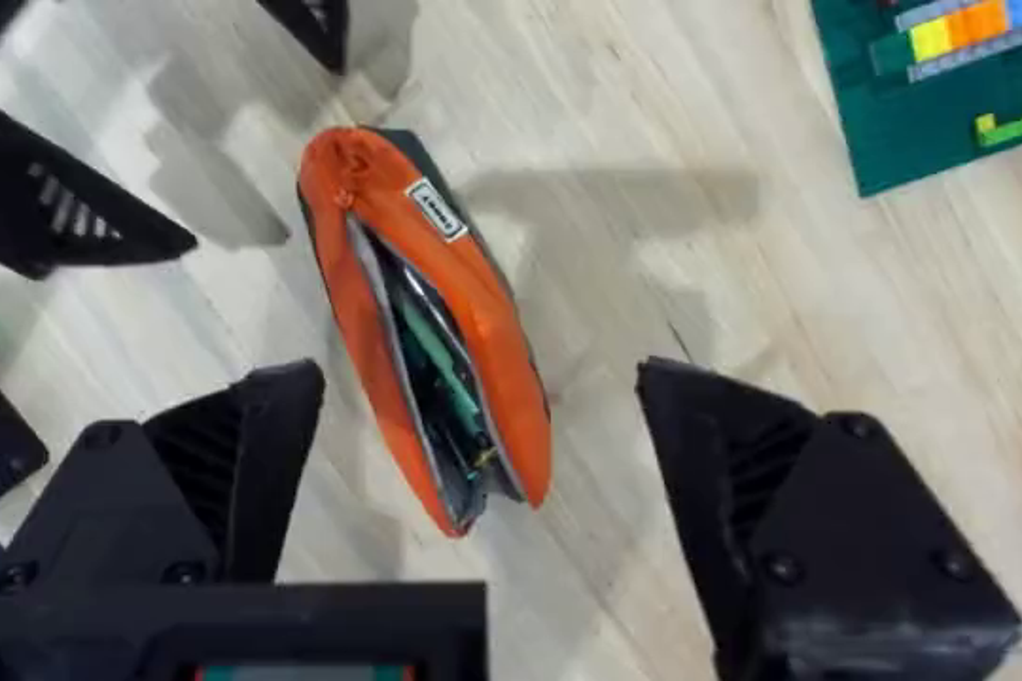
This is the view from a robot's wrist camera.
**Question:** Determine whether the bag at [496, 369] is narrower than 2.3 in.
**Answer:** no

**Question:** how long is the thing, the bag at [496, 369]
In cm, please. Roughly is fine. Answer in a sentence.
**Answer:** The physical length of the bag at [496, 369] comes to roughly 22 cm.

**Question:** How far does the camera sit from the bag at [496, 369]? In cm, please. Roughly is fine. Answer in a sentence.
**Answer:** Measured from the camera, the bag at [496, 369] is 34 cm away.

